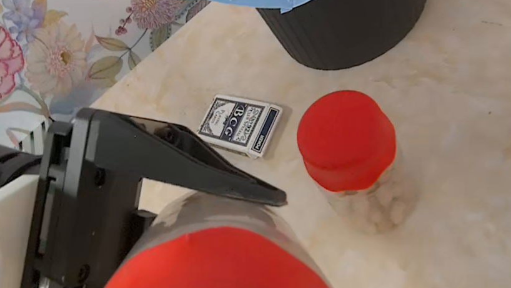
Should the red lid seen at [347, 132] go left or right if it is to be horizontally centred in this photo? Left
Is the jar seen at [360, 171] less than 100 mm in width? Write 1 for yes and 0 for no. 1
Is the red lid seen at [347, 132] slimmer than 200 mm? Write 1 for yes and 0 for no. 1
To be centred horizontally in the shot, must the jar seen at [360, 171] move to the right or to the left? Left
